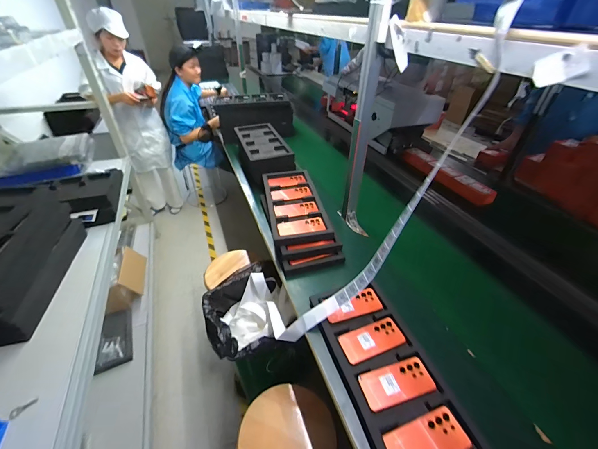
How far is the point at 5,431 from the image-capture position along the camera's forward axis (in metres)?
0.613

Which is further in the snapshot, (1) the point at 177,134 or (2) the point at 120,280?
(1) the point at 177,134

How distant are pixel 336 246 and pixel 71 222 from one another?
3.338 ft

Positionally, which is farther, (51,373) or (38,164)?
(38,164)

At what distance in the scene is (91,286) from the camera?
3.072 feet

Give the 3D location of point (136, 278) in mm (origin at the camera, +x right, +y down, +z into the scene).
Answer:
(-907, 303, 1532)

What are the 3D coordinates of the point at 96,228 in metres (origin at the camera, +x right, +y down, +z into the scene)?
(-0.879, 0.019, 1.192)

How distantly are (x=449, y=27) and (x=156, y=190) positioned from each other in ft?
7.674

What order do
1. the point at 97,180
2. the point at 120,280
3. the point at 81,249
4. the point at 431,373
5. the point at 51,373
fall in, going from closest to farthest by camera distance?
the point at 431,373 < the point at 51,373 < the point at 81,249 < the point at 97,180 < the point at 120,280

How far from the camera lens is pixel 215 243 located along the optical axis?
6.922ft

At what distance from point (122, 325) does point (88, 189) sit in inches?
26.31

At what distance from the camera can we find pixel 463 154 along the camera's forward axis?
1641 millimetres

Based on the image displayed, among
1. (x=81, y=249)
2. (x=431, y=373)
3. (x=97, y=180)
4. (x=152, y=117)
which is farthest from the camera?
(x=152, y=117)

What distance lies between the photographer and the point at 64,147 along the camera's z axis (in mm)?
1418

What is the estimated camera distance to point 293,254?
0.960 meters

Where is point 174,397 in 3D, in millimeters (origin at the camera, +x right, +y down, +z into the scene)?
(-588, 815, 1294)

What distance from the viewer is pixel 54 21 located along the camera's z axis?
147.7 centimetres

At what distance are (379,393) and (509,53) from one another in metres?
0.740

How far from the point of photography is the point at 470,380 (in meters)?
0.662

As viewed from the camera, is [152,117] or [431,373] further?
[152,117]

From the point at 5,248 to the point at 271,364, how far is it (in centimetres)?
91.6

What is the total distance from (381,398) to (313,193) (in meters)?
0.768

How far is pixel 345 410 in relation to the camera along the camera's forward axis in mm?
637
